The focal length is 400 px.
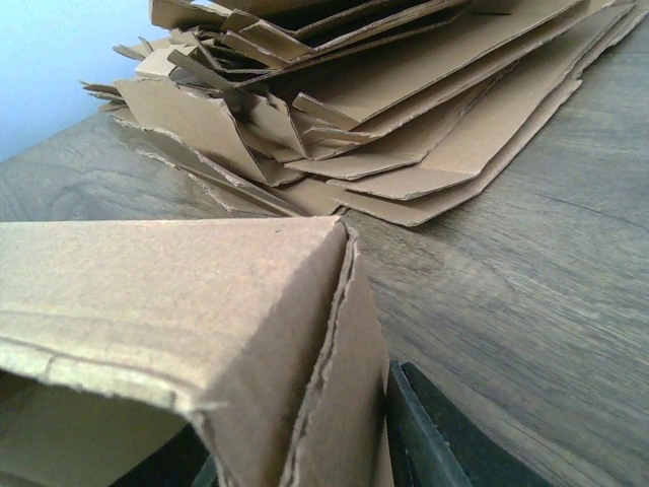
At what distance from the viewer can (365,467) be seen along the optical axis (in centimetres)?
8.1

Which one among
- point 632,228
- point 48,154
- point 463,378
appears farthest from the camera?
point 48,154

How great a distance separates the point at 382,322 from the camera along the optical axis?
0.17 m

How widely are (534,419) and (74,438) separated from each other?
18.0cm

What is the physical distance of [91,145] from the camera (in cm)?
45.7

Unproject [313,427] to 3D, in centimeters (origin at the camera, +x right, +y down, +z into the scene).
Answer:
(-0.1, 2.8, 6.0)

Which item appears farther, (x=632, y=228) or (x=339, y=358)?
(x=632, y=228)

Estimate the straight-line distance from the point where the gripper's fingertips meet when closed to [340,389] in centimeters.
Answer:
2.5

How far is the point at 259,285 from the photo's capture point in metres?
0.06

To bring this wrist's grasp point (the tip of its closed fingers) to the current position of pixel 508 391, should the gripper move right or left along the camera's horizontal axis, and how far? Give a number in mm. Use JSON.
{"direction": "right", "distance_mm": 63}

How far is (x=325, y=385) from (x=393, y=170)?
178mm

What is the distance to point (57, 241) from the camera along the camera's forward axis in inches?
3.63

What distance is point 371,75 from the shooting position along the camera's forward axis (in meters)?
0.31

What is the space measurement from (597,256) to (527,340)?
0.175 feet

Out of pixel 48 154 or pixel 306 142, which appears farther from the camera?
pixel 48 154

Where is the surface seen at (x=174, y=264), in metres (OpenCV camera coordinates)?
(-0.026, 0.004, 0.071)

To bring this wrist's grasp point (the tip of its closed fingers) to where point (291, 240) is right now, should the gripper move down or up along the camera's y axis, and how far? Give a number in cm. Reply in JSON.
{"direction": "up", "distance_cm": 3.5}

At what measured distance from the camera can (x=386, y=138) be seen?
0.26 meters

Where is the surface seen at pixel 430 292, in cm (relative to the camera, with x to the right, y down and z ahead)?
(4.8, 2.2, 17.6)

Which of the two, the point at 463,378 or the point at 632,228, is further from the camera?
the point at 632,228

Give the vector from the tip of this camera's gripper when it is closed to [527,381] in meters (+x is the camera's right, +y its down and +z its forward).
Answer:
(0.070, 0.014, 0.041)

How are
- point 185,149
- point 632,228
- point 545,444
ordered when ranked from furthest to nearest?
point 185,149 > point 632,228 > point 545,444

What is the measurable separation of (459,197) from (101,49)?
24.34 inches

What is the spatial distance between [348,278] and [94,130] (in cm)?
53.3

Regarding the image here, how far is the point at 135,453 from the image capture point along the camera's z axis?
15.3 cm

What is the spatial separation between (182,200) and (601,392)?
0.903 ft

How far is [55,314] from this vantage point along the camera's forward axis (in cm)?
6.1
